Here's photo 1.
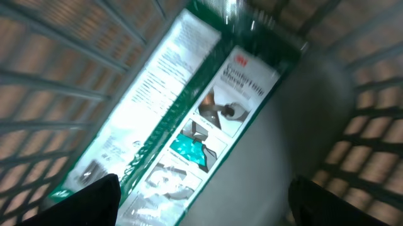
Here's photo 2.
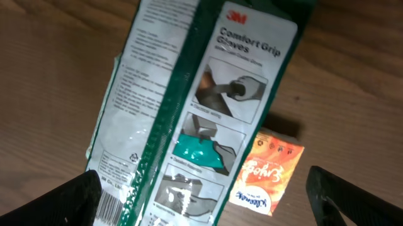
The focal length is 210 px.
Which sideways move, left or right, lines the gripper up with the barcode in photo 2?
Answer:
Left
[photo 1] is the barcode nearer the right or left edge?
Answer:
Left
